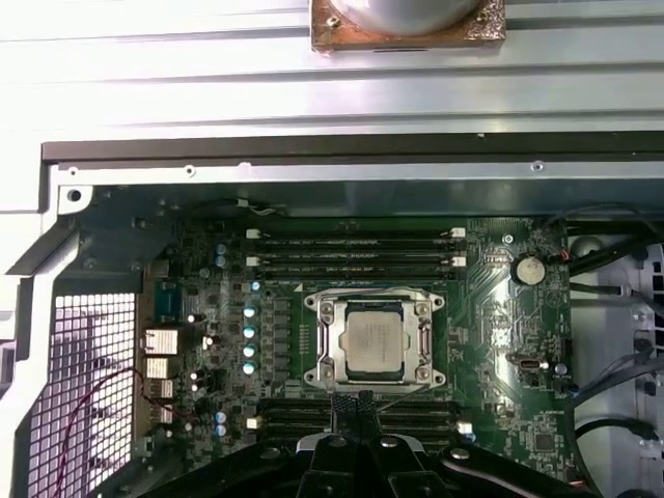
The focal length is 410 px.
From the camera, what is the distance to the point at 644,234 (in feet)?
0.989

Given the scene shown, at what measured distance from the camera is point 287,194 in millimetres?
251

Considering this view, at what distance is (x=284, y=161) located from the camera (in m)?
0.163

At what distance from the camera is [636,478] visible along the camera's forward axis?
298 millimetres

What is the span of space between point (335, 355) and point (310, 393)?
0.115 feet

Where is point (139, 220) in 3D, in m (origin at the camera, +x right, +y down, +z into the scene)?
(-0.107, -0.019, 0.231)

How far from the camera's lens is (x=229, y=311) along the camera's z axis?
310 millimetres

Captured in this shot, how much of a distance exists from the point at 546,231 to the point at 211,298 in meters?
0.254

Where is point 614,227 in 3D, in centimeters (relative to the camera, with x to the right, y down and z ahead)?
(21.8, -2.0, 31.2)

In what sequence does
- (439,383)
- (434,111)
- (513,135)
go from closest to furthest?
(513,135) < (439,383) < (434,111)

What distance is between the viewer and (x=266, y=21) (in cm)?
34.4

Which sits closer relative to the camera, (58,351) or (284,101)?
(58,351)

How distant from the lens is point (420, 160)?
0.525 feet

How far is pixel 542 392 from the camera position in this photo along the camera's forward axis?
29.3cm

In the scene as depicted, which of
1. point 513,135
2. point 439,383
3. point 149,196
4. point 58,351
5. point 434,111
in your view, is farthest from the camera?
point 434,111

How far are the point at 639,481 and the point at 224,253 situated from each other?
0.348 m

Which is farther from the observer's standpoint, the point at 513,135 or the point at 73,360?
the point at 73,360

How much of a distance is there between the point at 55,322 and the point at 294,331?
153mm

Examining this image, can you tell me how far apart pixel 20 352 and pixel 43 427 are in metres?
0.040

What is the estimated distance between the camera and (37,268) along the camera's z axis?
0.182m

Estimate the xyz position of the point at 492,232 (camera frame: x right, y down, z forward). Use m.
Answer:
(0.120, -0.015, 0.303)

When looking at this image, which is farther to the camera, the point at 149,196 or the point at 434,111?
the point at 434,111

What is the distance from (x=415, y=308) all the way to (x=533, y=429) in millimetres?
120
